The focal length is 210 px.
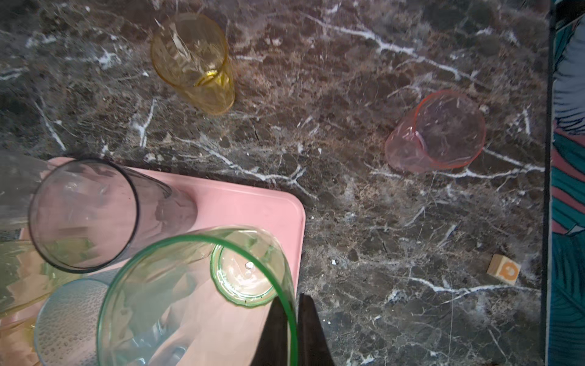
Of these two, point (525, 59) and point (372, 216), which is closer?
point (372, 216)

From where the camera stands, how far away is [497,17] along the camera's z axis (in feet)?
1.134

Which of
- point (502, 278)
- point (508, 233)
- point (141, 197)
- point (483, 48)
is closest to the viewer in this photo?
point (141, 197)

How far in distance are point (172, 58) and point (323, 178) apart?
0.246 meters

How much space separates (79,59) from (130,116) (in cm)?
11.5

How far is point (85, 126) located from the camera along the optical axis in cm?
30.7

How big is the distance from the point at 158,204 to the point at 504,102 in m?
0.513

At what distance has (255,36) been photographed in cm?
32.8

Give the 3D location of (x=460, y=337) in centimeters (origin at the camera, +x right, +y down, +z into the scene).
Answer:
(25.0, 20.3, 30.0)

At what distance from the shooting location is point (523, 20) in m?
0.347

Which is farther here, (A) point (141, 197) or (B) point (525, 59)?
(B) point (525, 59)

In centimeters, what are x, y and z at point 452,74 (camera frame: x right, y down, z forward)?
(26.5, -17.4, 33.5)

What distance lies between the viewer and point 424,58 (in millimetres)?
335

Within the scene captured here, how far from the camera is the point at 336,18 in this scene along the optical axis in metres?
0.336

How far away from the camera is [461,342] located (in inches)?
11.78

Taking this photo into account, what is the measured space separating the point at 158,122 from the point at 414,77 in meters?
0.409

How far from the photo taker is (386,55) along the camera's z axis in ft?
1.094
